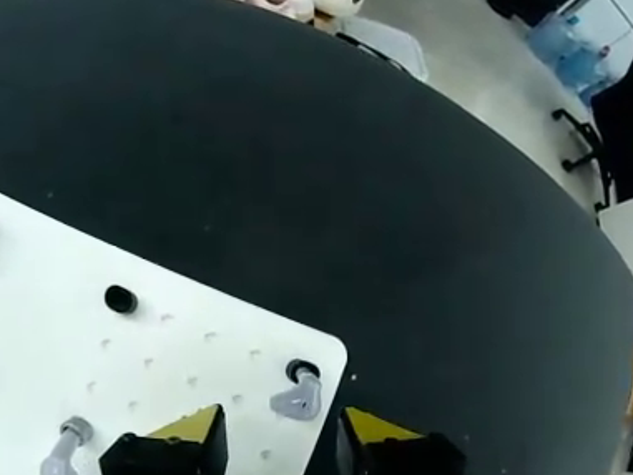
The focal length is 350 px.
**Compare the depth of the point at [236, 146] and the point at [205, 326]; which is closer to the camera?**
point at [205, 326]

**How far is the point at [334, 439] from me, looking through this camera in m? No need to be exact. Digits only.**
0.14

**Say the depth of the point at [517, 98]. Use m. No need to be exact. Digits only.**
1.62

